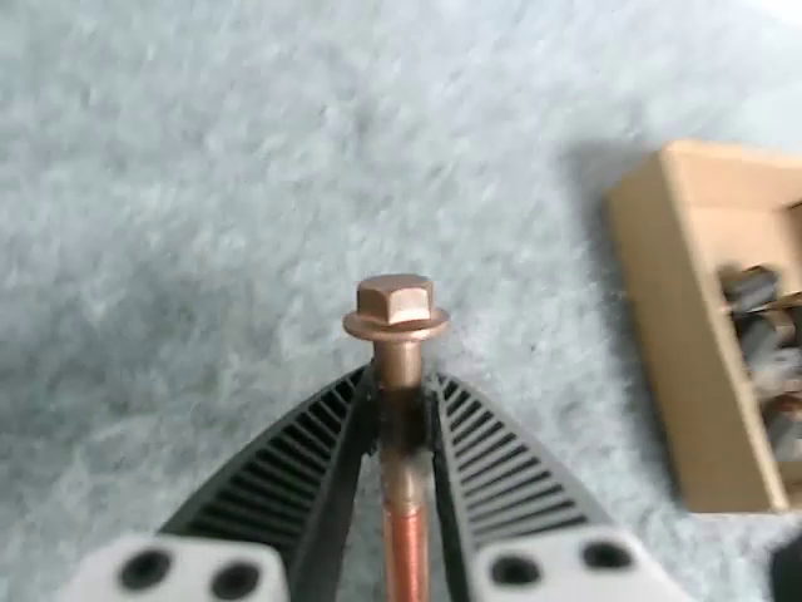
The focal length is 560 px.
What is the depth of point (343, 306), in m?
0.206
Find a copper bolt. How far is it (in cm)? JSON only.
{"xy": [396, 316], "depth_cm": 11.6}
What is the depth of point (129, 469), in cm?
16.2
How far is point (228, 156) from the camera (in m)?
0.207
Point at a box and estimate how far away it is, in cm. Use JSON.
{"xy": [703, 207], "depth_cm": 30.4}
